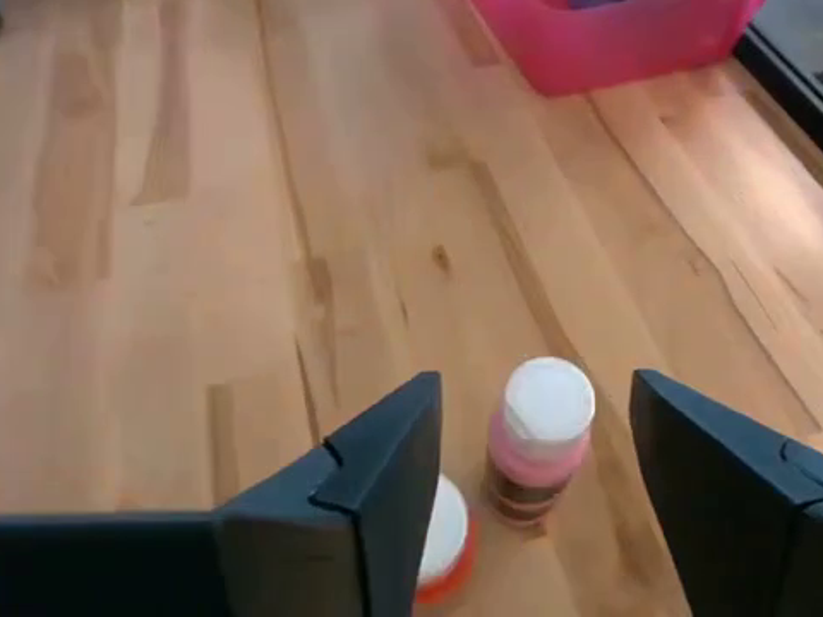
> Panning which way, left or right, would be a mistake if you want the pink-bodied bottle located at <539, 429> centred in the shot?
Left
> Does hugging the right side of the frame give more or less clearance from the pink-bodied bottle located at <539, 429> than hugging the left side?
Less
